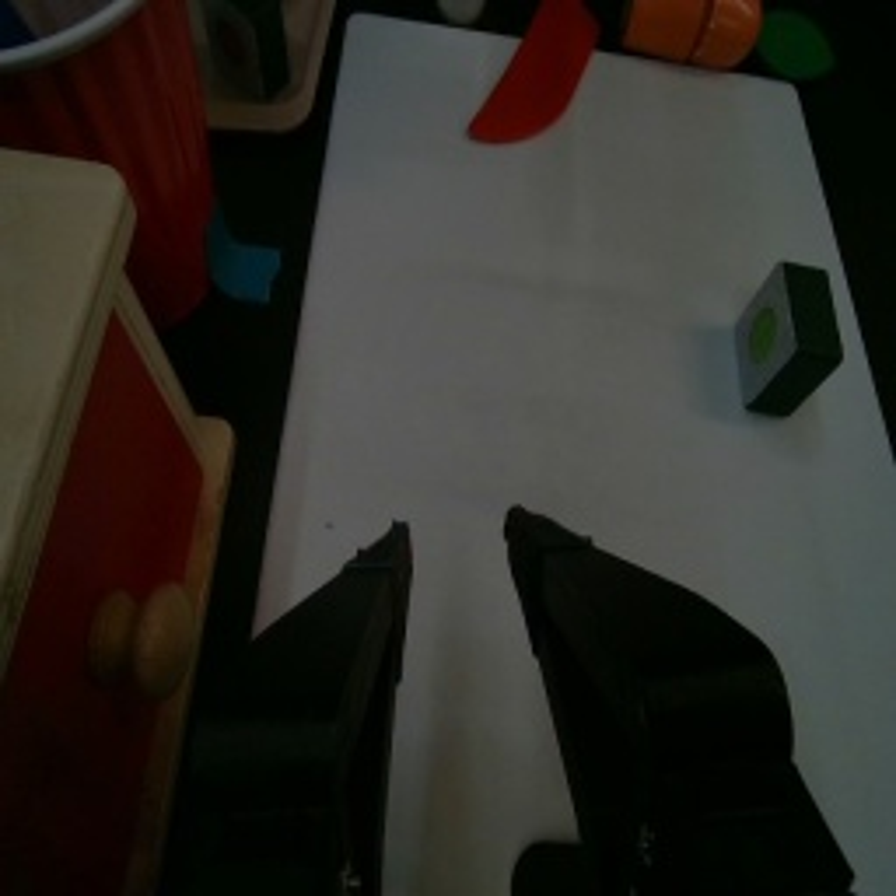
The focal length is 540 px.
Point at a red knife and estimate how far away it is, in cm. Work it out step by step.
Location: (537, 71)
Opposite edges: (511, 61), (571, 96)
Size in the image = sqrt((571 - 511)^2 + (96 - 61)^2) = 69 px
Physical size ≈ 3.7 cm
Depth = focal length * physical size / size in the image = 540 * 3.7 / 69 = 29.0 cm
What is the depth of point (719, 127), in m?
0.294
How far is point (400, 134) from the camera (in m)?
0.273
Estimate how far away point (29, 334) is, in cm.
10.9
